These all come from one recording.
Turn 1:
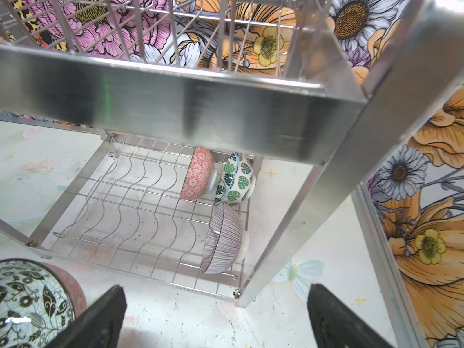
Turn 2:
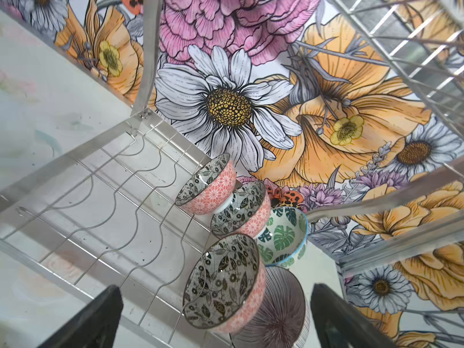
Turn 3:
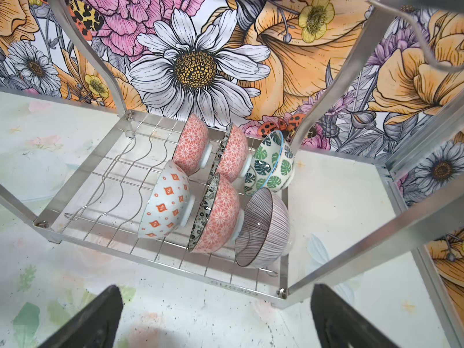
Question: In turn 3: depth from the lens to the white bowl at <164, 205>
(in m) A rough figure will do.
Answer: 0.24 m

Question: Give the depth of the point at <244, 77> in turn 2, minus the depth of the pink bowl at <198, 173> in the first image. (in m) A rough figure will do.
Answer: 0.06 m

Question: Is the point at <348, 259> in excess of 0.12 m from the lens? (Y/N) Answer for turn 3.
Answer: Y

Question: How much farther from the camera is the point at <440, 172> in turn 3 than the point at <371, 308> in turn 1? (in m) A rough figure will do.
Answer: 0.12 m

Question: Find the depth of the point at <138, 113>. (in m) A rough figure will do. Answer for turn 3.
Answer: 0.45 m

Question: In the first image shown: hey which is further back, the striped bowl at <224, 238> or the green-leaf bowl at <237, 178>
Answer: the green-leaf bowl

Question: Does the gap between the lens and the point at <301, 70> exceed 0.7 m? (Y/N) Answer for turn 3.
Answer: N

